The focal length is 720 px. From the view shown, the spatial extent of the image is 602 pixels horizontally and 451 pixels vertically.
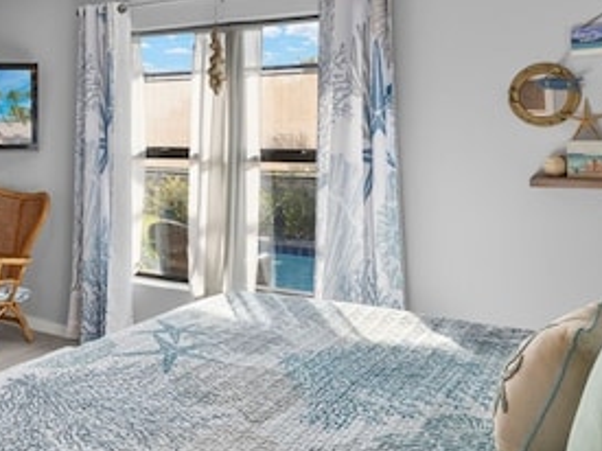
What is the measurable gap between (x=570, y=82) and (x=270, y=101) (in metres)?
1.58

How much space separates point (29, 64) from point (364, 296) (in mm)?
2715

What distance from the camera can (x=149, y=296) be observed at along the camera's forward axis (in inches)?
184

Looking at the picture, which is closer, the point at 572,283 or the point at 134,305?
the point at 572,283

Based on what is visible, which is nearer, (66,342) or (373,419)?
(373,419)

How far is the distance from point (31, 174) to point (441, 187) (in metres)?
2.83

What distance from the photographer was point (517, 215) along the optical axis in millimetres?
3613

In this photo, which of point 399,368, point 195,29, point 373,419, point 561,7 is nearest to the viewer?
point 373,419

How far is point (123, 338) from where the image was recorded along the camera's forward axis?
7.63 ft

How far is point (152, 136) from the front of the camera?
4625 millimetres

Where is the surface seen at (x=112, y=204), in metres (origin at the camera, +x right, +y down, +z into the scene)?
(-1.22, -0.13, 4.55)

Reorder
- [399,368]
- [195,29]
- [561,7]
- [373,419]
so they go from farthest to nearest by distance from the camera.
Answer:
[195,29], [561,7], [399,368], [373,419]

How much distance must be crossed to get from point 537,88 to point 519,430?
227 cm

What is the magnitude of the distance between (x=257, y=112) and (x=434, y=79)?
3.46 ft

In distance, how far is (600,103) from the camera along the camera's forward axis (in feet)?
11.1

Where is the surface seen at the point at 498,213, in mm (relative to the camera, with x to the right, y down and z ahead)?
(890, -76, 3647)

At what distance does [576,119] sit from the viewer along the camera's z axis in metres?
3.44

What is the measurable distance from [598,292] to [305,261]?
1468 mm

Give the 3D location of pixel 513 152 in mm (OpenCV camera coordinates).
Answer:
(952, -357, 3577)

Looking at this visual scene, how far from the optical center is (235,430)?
1708 mm

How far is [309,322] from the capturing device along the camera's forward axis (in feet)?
8.76

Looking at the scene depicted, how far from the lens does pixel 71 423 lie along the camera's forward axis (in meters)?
1.65

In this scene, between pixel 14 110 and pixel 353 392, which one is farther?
pixel 14 110
